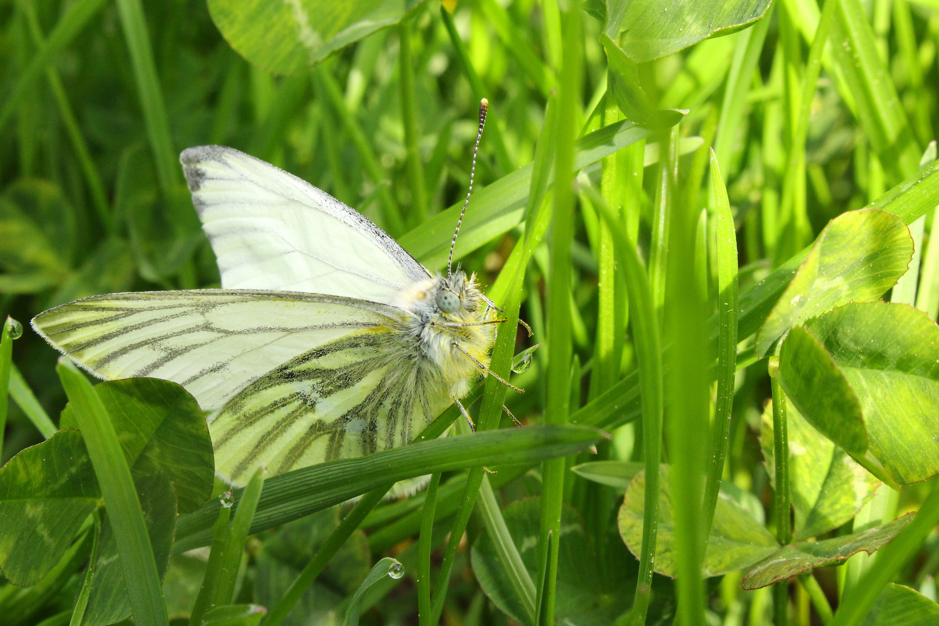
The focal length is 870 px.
Before I go further, how long is the butterfly @ (291, 326)?
33 millimetres.
What's the range from the camera to the butterfly @ (291, 326)?
Approximately 63 millimetres.
